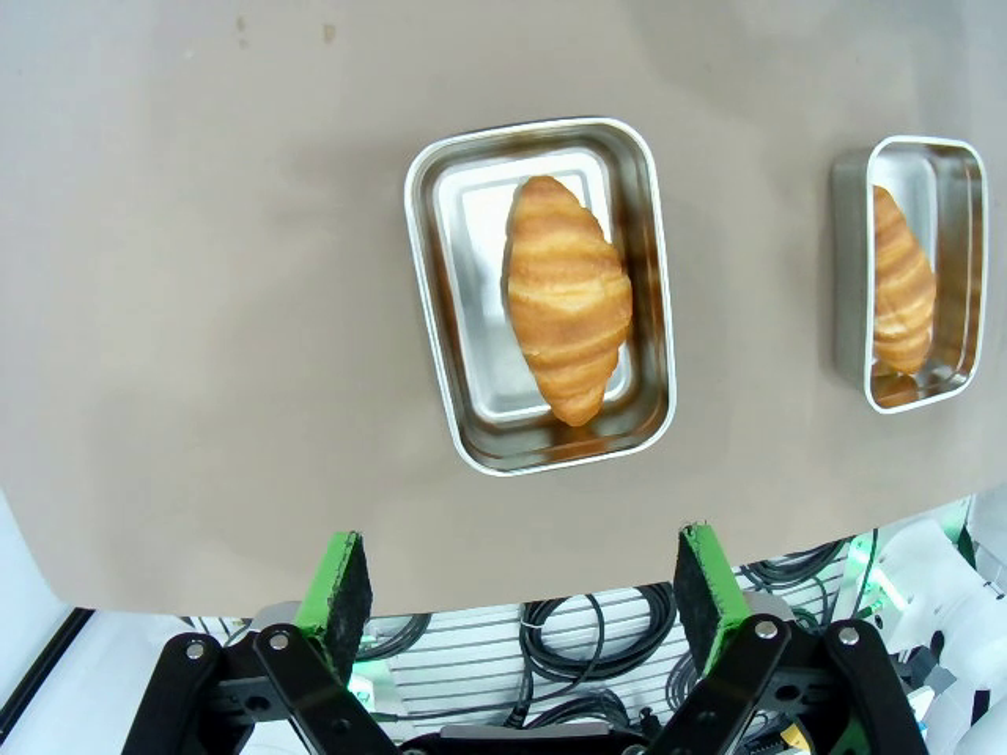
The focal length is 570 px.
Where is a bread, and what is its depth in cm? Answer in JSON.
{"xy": [568, 283], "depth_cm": 29.2}
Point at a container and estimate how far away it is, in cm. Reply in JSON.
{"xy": [463, 180], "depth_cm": 31.5}
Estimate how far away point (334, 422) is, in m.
0.359
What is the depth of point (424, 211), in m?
0.299
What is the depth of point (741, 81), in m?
0.302
